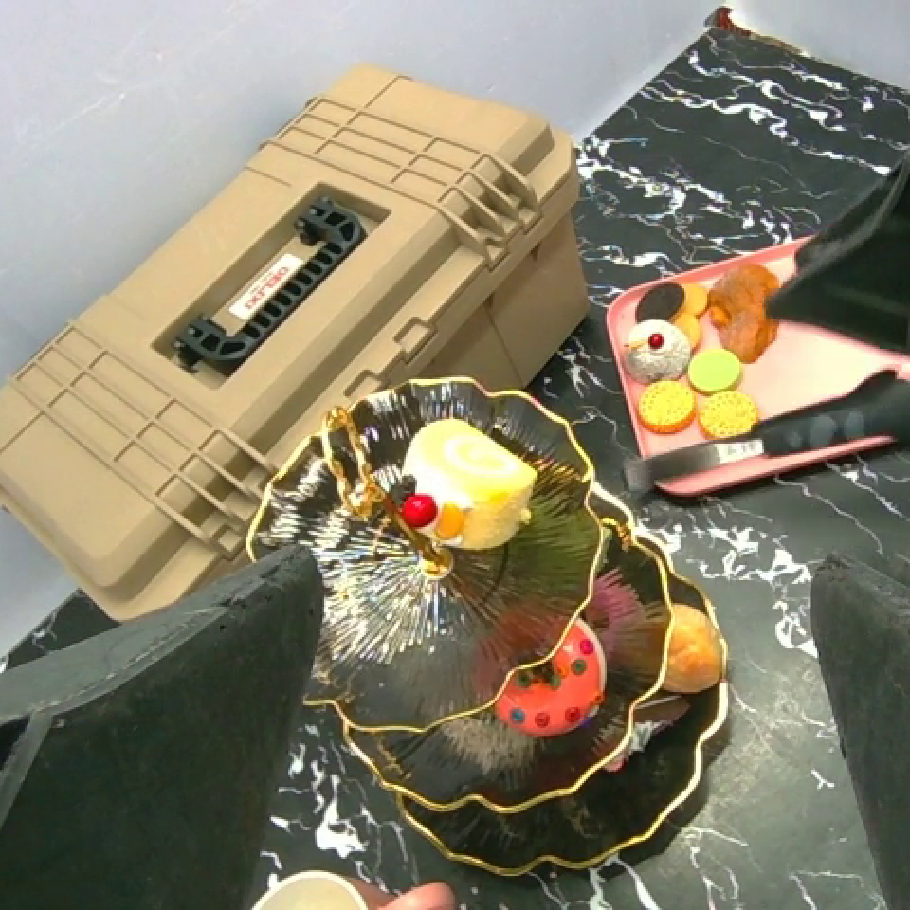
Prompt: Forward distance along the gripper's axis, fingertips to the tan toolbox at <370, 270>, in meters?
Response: 0.355 meters

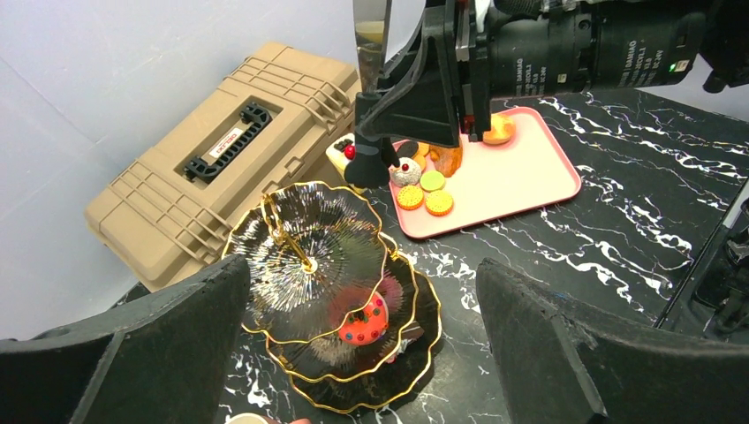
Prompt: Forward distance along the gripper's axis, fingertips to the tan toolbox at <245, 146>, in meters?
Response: 0.345 meters

